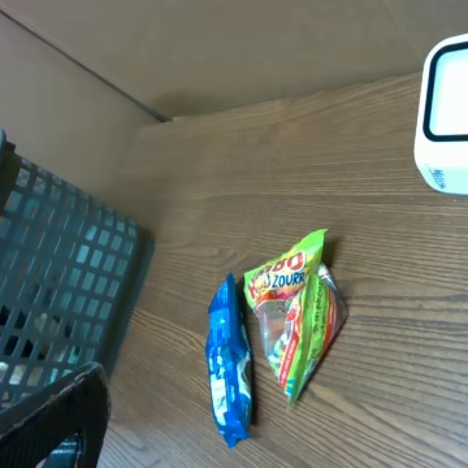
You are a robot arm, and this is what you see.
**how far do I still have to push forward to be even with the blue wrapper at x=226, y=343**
Roughly 12.4 inches ahead of the tips.

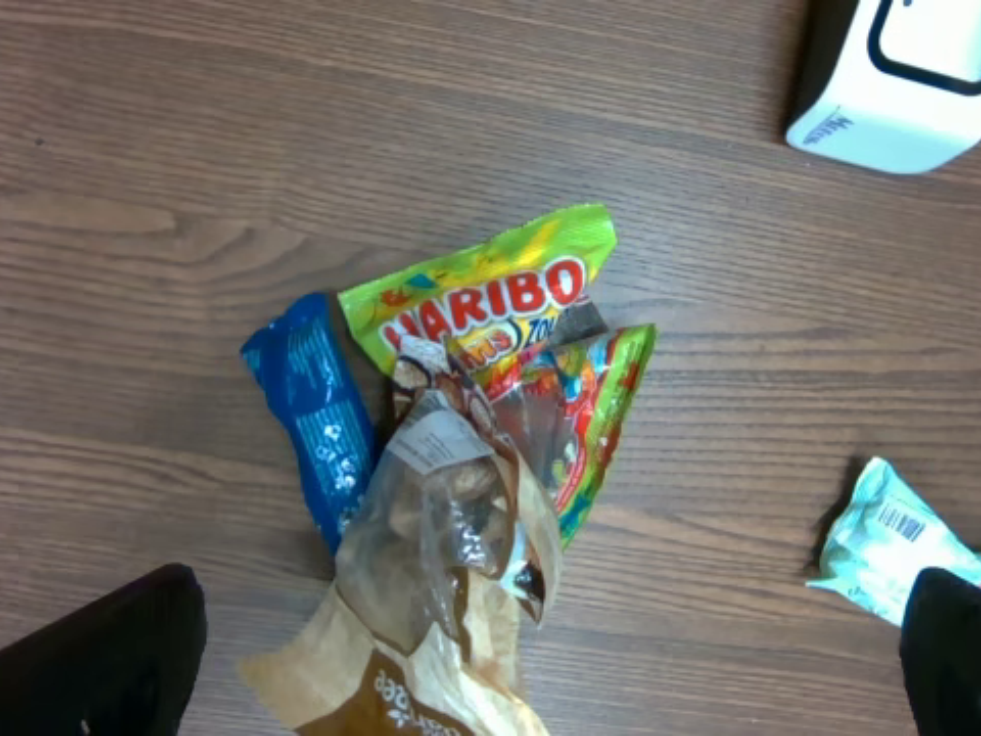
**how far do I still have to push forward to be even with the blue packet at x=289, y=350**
Roughly 8.0 inches ahead of the tips.

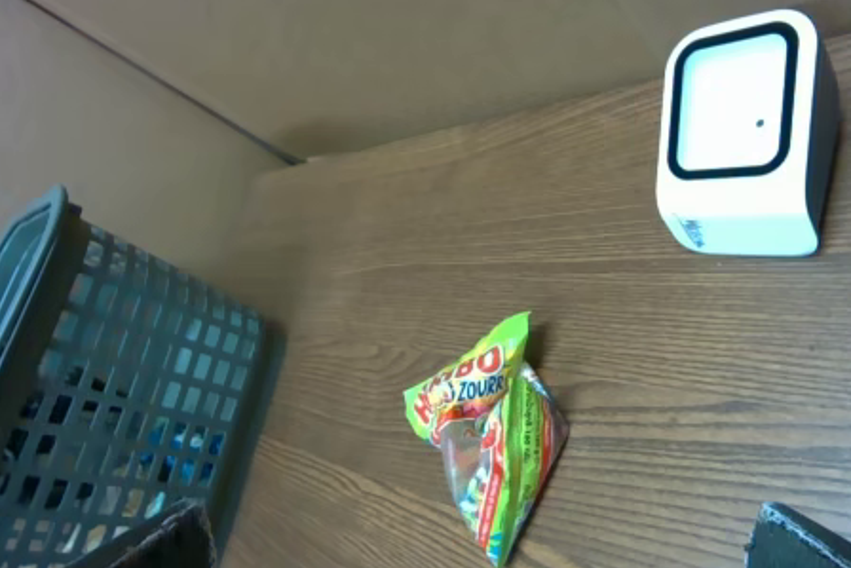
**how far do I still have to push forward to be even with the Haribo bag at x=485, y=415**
Roughly 11.5 inches ahead of the tips.

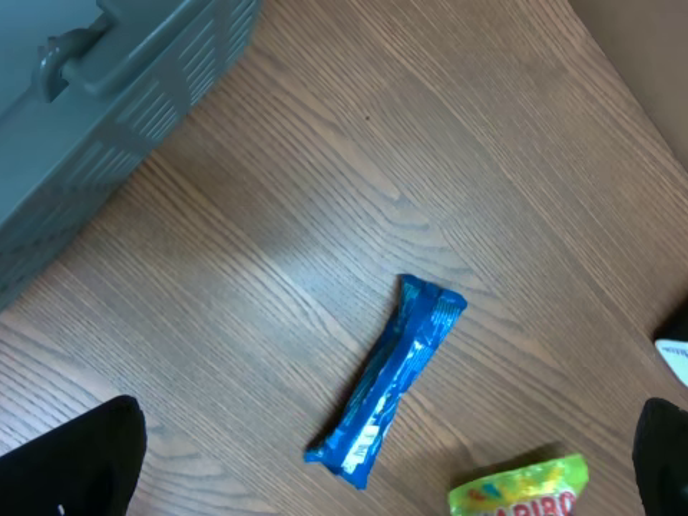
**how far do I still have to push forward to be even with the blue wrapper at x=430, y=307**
Roughly 11.0 inches ahead of the tips.

